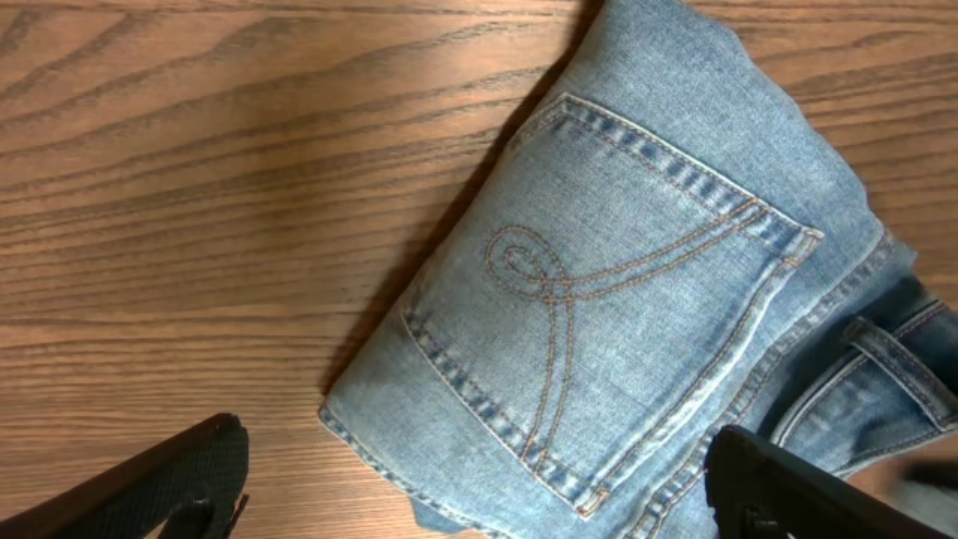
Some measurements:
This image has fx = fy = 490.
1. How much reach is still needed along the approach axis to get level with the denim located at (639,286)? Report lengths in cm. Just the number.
8.9
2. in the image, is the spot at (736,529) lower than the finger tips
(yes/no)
yes
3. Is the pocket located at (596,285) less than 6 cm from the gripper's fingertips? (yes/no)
no
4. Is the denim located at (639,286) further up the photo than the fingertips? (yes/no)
yes
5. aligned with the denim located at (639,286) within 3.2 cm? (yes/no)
no
